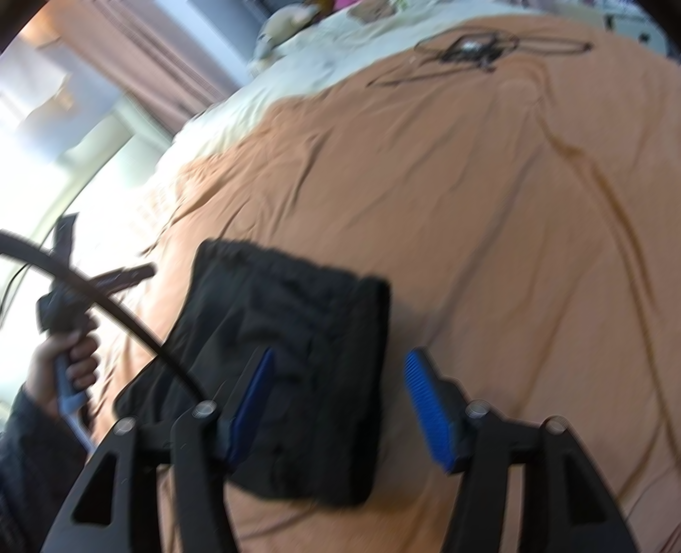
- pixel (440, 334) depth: 19.8 centimetres
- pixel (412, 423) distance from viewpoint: 17.2 centimetres
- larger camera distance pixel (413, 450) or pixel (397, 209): pixel (397, 209)
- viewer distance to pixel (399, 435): 17.2 centimetres
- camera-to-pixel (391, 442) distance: 17.2 centimetres
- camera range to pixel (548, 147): 21.7 centimetres
